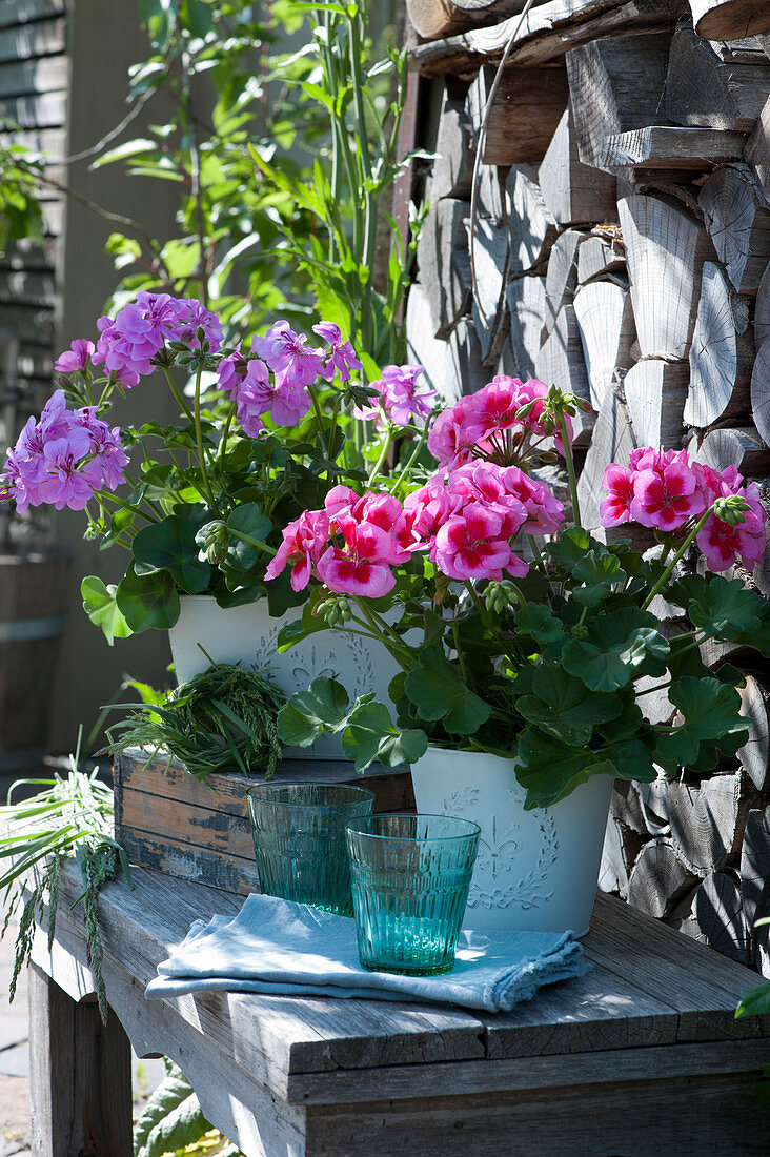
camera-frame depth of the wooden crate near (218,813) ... 1404 mm.
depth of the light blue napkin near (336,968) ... 1174 mm.
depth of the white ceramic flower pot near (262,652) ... 1476 mm.
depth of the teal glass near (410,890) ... 1164 mm.
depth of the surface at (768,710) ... 1343 mm.
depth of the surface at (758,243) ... 1311 mm.
